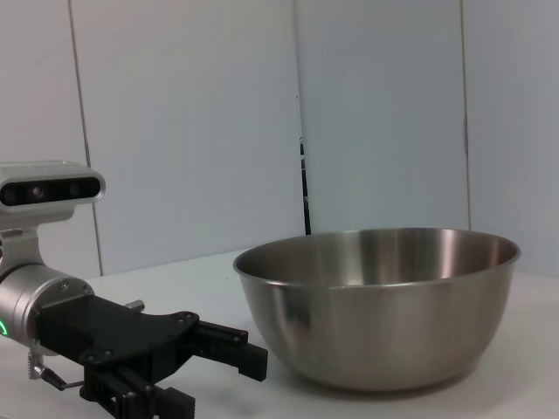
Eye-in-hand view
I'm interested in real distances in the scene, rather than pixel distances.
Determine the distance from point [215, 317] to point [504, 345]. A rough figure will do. 29 centimetres
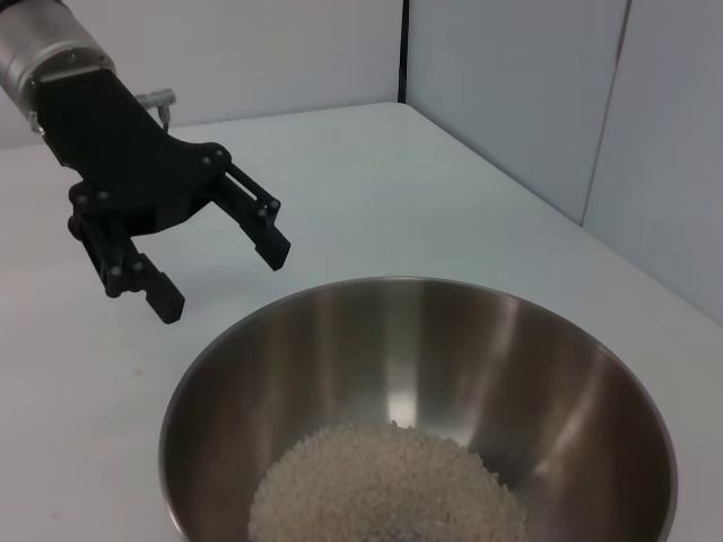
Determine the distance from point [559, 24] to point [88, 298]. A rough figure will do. 46 centimetres
